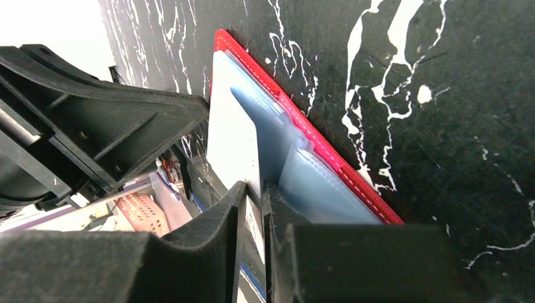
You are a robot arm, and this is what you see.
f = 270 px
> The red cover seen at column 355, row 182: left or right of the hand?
The red cover seen at column 355, row 182? right.
